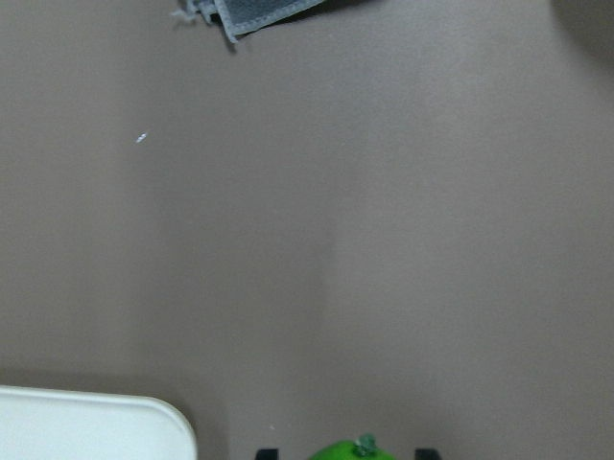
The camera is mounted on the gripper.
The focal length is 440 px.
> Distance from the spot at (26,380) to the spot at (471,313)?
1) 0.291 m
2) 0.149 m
1
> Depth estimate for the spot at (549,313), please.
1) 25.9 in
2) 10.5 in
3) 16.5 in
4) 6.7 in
2
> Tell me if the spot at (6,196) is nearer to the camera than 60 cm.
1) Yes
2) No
1
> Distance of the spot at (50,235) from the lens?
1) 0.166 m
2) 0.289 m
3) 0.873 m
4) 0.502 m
2
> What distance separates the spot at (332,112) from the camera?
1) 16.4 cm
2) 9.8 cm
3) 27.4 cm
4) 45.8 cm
3
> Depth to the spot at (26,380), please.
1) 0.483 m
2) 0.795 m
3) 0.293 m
3
